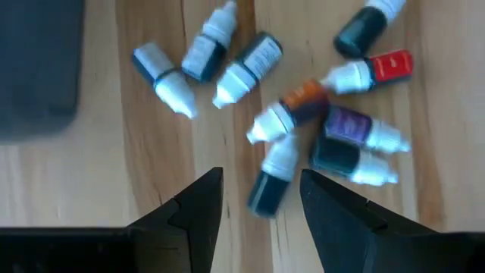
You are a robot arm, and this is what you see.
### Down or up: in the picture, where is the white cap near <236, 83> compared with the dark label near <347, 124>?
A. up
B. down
A. up

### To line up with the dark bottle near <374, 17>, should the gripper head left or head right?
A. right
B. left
A. right

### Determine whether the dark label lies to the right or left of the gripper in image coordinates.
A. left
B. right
B. right

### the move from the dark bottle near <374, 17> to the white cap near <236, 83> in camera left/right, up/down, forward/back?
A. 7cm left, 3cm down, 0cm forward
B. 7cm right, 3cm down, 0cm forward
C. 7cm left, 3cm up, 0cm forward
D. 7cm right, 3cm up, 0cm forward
A. 7cm left, 3cm down, 0cm forward

